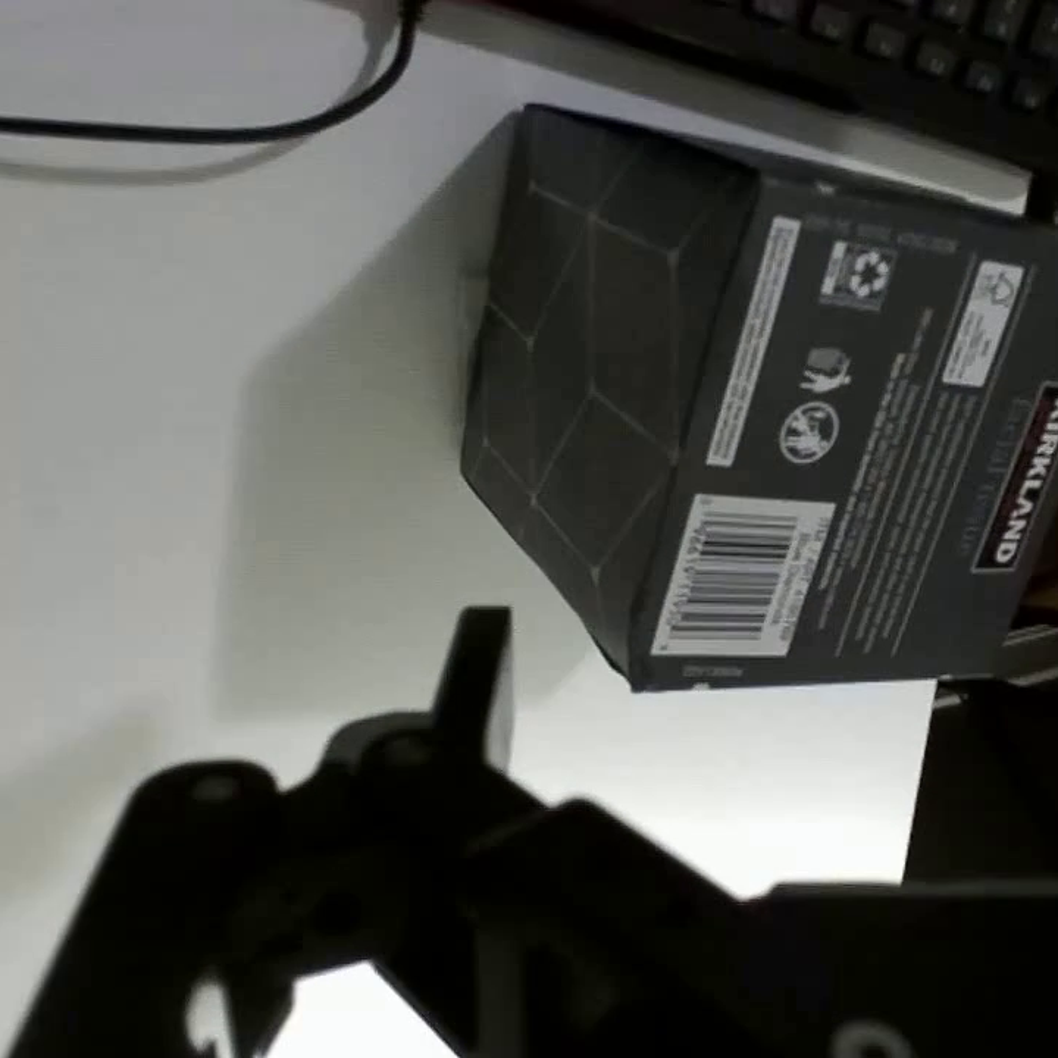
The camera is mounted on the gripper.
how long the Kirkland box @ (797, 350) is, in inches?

The span of the Kirkland box @ (797, 350) along its longest direction is 6.5 in.

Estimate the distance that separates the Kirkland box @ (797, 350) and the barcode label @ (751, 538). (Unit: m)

The barcode label @ (751, 538) lies at a distance from the Kirkland box @ (797, 350) of about 0.043 m.

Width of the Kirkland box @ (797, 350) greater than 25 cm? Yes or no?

no

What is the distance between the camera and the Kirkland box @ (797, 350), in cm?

The distance from the camera to the Kirkland box @ (797, 350) is 21.8 cm.

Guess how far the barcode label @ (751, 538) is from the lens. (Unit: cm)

The barcode label @ (751, 538) has a depth from the camera of 23.8 cm.

